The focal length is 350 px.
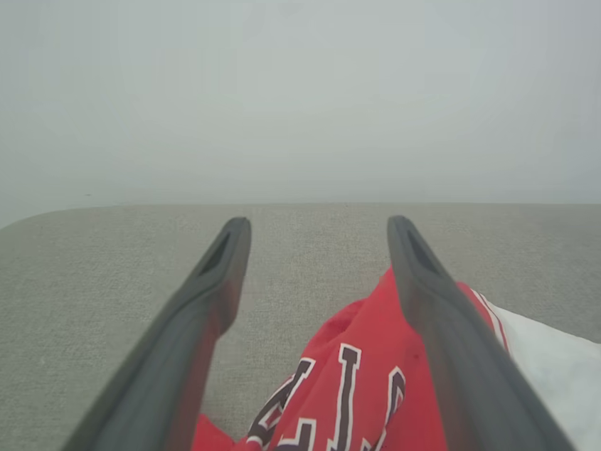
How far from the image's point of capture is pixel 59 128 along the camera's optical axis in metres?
0.603

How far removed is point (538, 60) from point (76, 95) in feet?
2.537

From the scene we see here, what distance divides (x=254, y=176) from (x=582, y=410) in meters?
0.552

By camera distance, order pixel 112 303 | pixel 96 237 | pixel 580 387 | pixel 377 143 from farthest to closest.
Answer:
1. pixel 377 143
2. pixel 96 237
3. pixel 112 303
4. pixel 580 387

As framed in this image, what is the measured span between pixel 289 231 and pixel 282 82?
0.275 m

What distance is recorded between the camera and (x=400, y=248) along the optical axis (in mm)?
90

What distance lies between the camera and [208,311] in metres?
0.076

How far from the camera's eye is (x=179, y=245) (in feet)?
1.326

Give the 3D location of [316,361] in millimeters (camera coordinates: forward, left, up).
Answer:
(207, -9, -78)

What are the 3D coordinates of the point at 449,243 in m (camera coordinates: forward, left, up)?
(0.399, -0.174, -0.022)

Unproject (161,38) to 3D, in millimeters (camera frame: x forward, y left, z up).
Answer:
(527, 213, 286)

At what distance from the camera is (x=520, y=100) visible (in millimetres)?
575

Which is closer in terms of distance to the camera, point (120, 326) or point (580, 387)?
point (580, 387)

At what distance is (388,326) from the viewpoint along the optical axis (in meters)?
0.213

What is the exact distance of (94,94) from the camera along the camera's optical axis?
0.573m

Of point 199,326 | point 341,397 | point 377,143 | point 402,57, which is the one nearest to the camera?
point 199,326

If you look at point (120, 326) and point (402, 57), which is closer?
point (120, 326)

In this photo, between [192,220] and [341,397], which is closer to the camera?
[341,397]

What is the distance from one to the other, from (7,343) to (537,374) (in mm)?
416

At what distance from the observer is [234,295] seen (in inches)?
3.43

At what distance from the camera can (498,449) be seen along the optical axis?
0.161 ft

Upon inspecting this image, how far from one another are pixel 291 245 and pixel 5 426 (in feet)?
0.877

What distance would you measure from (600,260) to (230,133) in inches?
22.04
